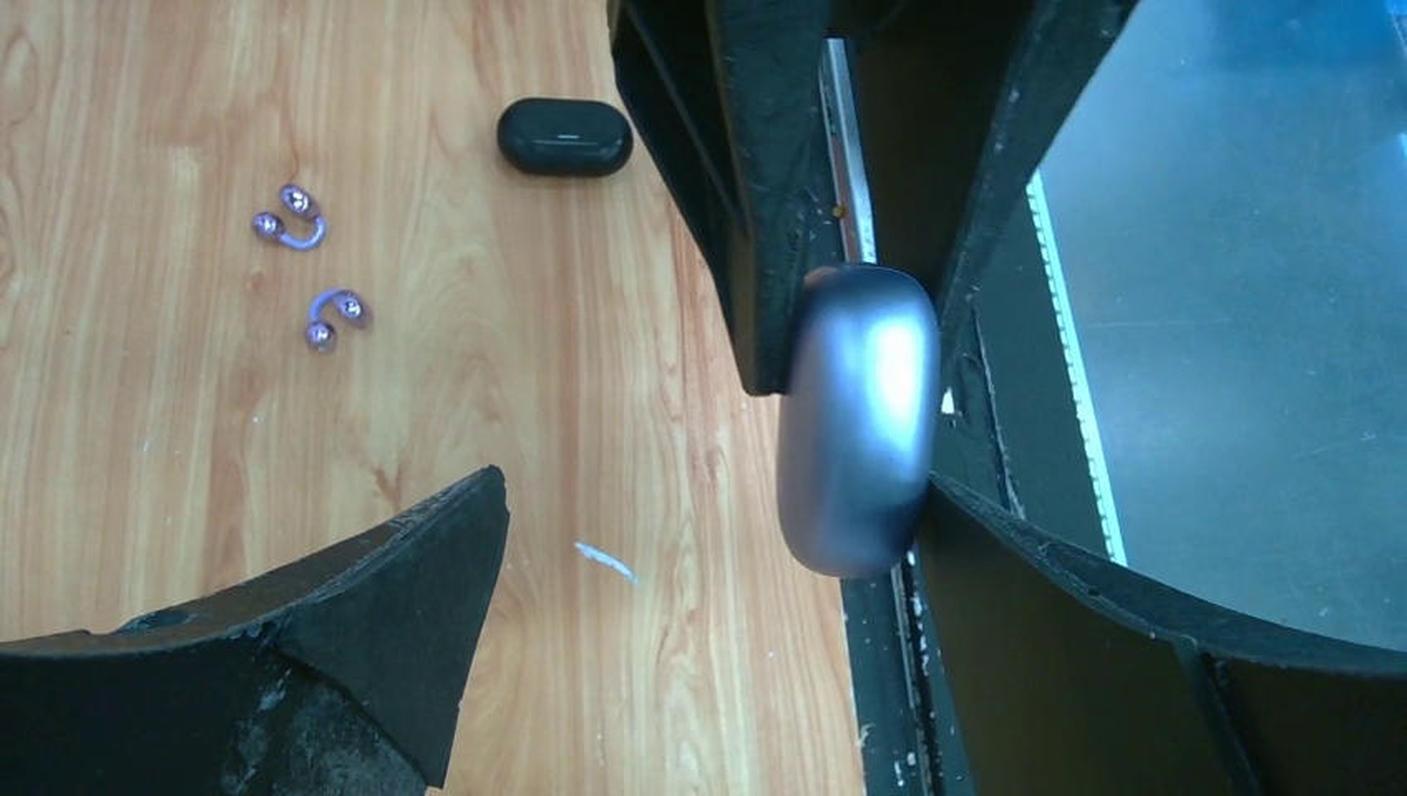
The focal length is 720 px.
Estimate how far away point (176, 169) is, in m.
0.323
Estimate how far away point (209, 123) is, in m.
0.332
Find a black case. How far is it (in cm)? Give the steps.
Pixel: (564, 136)
Edge pixels: (563, 174), (566, 99)
Size in pixels = √((566 − 563)² + (174 − 99)²) = 75 px
True size ≈ 3.8 cm
Depth = focal length × true size / size in pixels = 720 × 3.8 / 75 = 36.5 cm
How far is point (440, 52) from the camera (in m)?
0.370
